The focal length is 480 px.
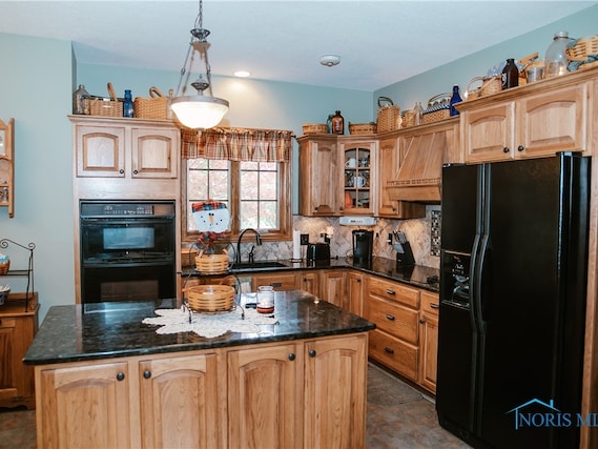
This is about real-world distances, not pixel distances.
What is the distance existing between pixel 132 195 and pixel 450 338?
2776mm

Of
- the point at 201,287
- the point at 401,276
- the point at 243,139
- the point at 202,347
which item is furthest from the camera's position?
the point at 243,139

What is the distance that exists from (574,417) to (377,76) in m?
3.54

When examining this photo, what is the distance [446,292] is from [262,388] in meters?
1.52

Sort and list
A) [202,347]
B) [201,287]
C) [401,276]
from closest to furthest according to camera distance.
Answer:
[202,347] < [201,287] < [401,276]

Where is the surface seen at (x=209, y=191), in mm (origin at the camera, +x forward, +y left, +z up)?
(5038, 937, 342)

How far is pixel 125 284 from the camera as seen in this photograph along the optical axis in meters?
4.10

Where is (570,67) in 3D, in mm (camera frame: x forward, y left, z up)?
(2649, -1474, 851)

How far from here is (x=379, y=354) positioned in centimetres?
441

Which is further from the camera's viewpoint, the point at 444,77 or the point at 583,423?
the point at 444,77

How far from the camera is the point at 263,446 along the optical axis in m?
2.35

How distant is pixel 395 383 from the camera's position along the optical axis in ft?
13.6

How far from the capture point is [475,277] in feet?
9.50

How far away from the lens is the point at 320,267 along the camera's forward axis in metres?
4.80

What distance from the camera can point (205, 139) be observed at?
4.83m

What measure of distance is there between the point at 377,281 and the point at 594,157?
2.26m

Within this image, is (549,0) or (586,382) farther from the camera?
(549,0)

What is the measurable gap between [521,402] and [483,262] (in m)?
0.79

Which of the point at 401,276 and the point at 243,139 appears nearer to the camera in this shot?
the point at 401,276

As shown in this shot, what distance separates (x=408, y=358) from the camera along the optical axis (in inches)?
158

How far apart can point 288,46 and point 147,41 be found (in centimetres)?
113

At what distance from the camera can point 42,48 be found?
3.84 m

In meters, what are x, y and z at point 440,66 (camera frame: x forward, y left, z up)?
(4.58, -1.34, 1.49)
